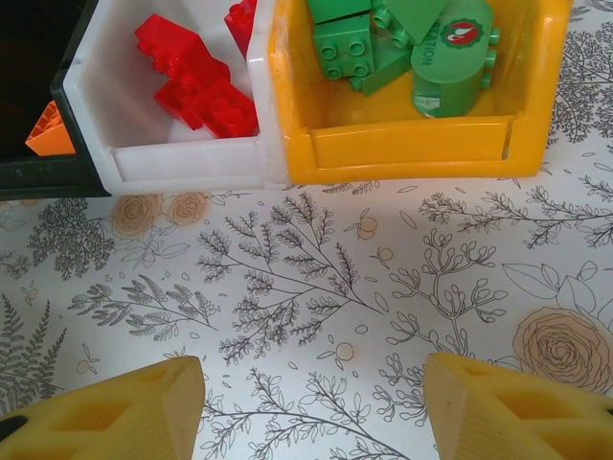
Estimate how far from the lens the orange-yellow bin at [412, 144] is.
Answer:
Roughly 18 centimetres.
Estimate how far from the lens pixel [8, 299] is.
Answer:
Roughly 26 centimetres.
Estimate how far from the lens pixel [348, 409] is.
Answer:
Roughly 18 centimetres.
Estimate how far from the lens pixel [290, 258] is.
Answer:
Roughly 21 centimetres.
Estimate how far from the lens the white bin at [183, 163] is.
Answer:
Roughly 21 centimetres.
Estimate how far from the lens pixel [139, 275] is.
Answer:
Roughly 24 centimetres.
